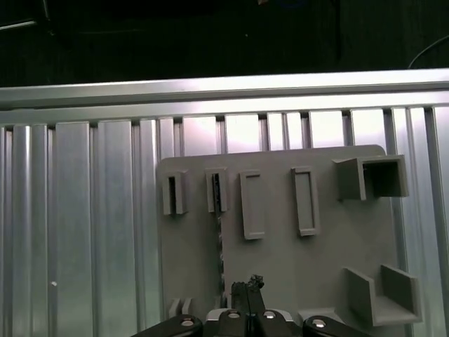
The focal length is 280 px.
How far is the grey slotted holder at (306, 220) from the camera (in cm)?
25.0
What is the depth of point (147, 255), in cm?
24.9
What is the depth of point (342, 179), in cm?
24.1
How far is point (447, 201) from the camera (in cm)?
25.7
